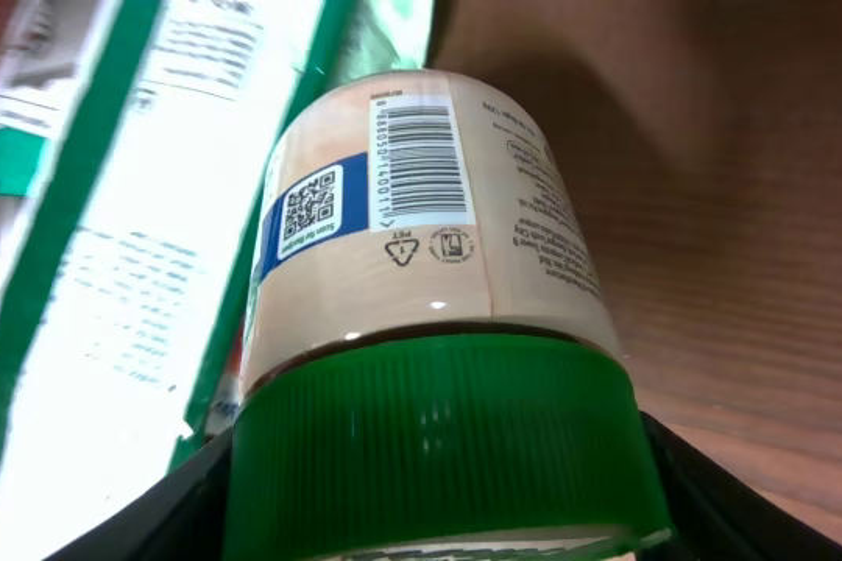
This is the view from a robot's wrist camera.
[request] Do you know how wide the barcode at 418,187 is? Tell me briefly.
[reply] About 1.5 cm, judging by the image.
[request] From where this photo was taken, how far away is the green-lidded jar at 440,438? Tell me briefly.
[reply] Close to 5.8 cm.
